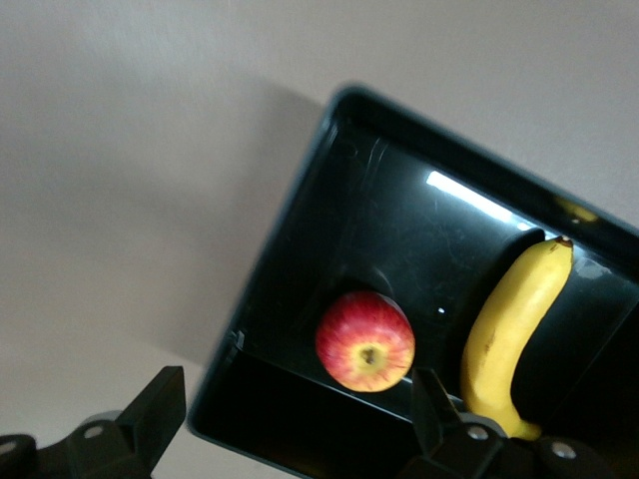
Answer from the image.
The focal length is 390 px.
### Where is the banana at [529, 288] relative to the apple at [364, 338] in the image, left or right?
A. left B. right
B

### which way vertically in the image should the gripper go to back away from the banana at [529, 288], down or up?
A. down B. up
A

